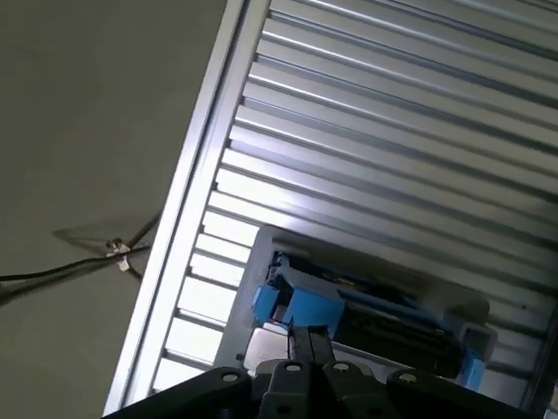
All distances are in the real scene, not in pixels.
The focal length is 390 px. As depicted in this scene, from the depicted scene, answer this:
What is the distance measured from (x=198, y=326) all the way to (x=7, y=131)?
115.4 cm

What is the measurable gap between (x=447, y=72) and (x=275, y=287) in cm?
26.7

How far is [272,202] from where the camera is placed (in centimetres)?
35.3

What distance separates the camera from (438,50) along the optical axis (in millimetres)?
355

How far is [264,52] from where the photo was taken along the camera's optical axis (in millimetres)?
359

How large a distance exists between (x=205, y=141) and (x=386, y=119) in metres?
0.16

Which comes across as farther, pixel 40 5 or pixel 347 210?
pixel 40 5

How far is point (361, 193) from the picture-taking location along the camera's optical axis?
0.35 m

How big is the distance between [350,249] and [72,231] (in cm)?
105.1

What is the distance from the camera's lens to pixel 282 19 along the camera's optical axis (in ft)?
1.18

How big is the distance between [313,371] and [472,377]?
0.389 ft

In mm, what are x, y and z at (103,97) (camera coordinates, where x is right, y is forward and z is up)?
(-519, 1158, 330)

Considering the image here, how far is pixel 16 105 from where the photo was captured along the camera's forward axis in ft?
3.83

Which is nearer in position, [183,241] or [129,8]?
[183,241]

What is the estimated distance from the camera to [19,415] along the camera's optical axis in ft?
3.79

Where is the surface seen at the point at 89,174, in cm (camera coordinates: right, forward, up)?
(-56.0, 115.3, 10.3)

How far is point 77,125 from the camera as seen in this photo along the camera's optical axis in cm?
115.8

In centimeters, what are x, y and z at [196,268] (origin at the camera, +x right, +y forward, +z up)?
(-7.5, 35.3, -5.3)

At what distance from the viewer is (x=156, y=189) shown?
1.15 m

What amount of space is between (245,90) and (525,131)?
0.26m
